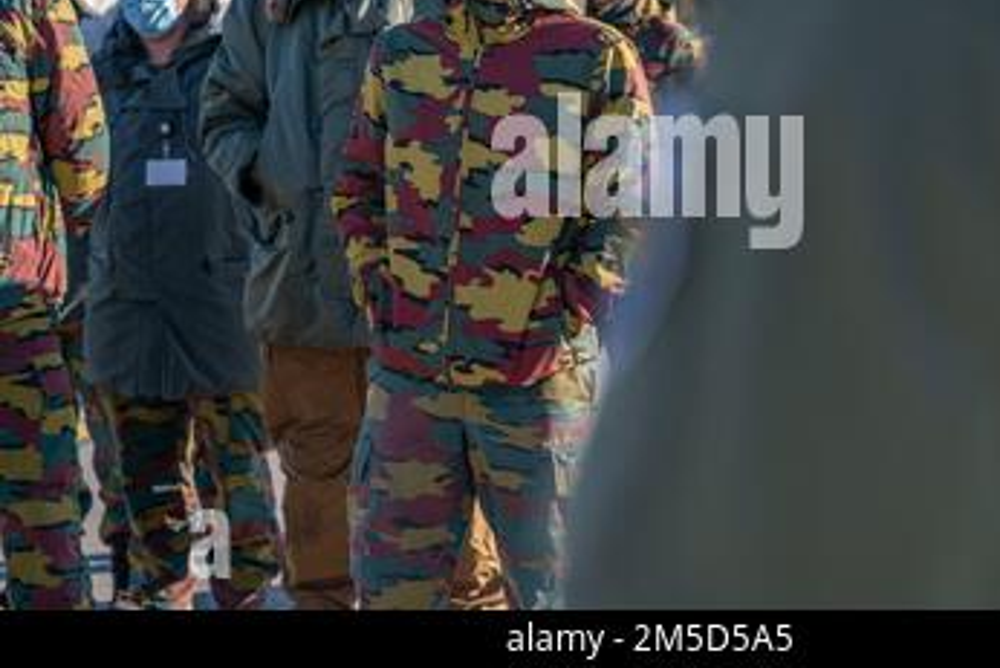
| the soldier in camouflage uniform near <472, 258> depth (from camera) | 14.4 ft |
| Euclidean the soldier in camouflage uniform near <472, 258>–pixel <819, 13> | 7.7 ft |
| pixel <611, 232> farther than pixel <984, 360> by | 7.8 ft |
| estimated depth of the camouflage trousers near <458, 475> | 14.5 ft |
| camera proximity pixel <183, 137> vs pixel <819, 13> | Pixel <819, 13> |
| dist pixel <183, 137> to the camouflage trousers near <458, 475> | 4.9 ft |
